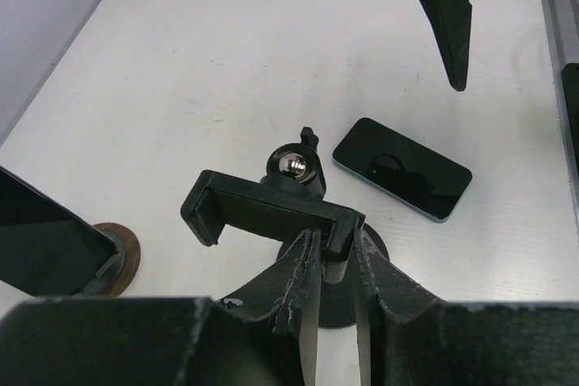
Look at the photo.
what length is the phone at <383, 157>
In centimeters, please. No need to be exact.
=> Around 14 cm long.
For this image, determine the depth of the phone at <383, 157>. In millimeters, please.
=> Depth: 393 mm.
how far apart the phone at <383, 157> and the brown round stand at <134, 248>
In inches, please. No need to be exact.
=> I'd say 11 in.
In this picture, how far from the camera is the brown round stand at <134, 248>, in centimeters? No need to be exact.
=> 37 cm from the camera.
